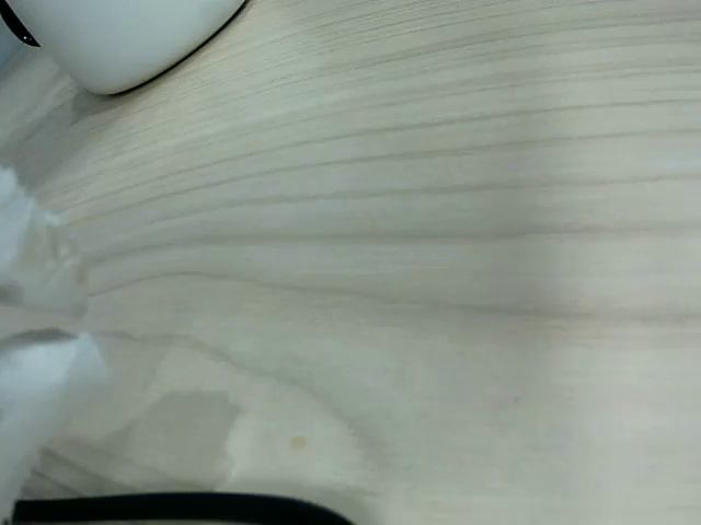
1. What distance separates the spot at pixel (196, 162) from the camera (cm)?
about 14.4 centimeters
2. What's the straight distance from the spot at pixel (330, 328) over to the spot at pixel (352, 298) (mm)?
about 6 millimeters
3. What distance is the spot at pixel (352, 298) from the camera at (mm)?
about 96 millimeters
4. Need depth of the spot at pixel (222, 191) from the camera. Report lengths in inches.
about 5.1 inches
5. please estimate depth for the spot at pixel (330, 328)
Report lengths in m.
about 0.094 meters
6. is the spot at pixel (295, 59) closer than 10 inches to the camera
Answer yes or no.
yes
